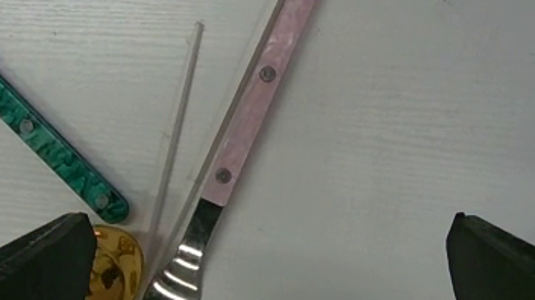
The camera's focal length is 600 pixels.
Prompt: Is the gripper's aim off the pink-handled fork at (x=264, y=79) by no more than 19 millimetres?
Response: no

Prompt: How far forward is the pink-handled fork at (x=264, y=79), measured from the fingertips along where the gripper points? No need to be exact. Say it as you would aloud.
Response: one hundred three millimetres

